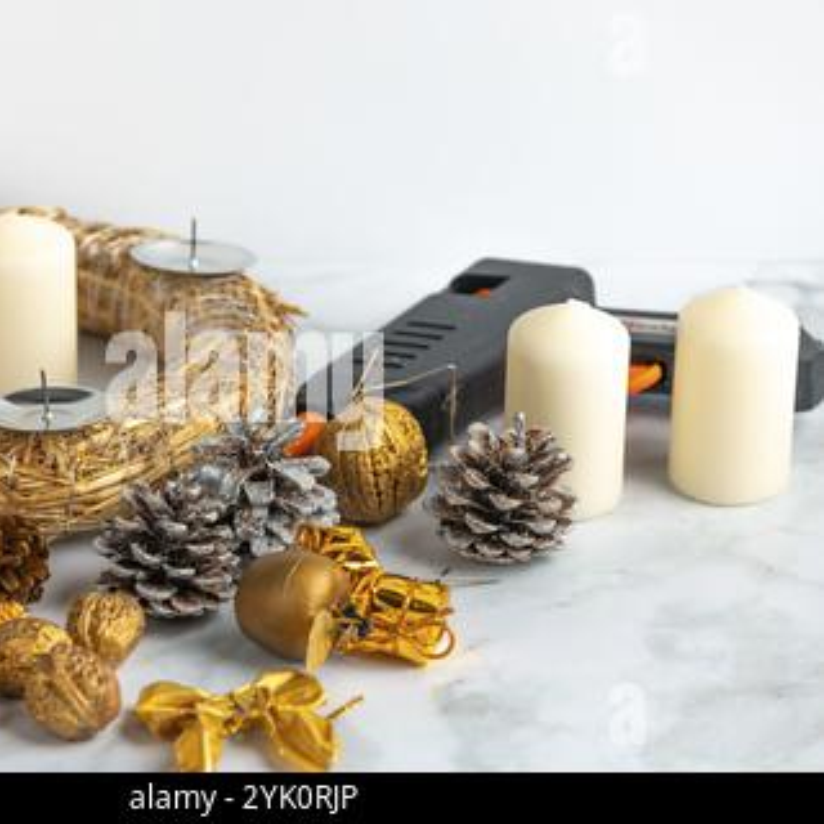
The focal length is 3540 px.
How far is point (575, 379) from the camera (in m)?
1.620
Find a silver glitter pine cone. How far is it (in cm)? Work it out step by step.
Position in the image: (503, 495)
Endpoints: (462, 554), (549, 431)
Span in the image = sqrt((549 - 462)^2 + (554 - 431)^2) = 151 px
Actual span ≈ 6.7 cm
Distance from the camera = focal length * actual span / span in the image = 3540 * 6.7 / 151 = 157.1 cm
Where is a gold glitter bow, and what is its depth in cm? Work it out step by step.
Position in the image: (243, 711)
Endpoints: (137, 717), (359, 701)
Span in the image = sqrt((359 - 137)^2 + (717 - 701)^2) = 223 px
Actual span ≈ 8.9 cm
Distance from the camera = focal length * actual span / span in the image = 3540 * 8.9 / 223 = 141.3 cm
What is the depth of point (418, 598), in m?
1.502
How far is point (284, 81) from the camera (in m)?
1.961
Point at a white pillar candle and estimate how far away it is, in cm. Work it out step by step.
Position in the image: (735, 397)
Endpoints: (727, 503), (742, 287)
Span in the image = sqrt((742 - 727)^2 + (503 - 287)^2) = 217 px
Actual span ≈ 10.1 cm
Distance from the camera = focal length * actual span / span in the image = 3540 * 10.1 / 217 = 164.8 cm
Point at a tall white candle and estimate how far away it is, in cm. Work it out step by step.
Position in the image: (575, 392)
Endpoints: (552, 307), (606, 511)
Span in the image = sqrt((606 - 552)^2 + (511 - 307)^2) = 211 px
Actual span ≈ 9.7 cm
Distance from the camera = focal length * actual span / span in the image = 3540 * 9.7 / 211 = 162.7 cm
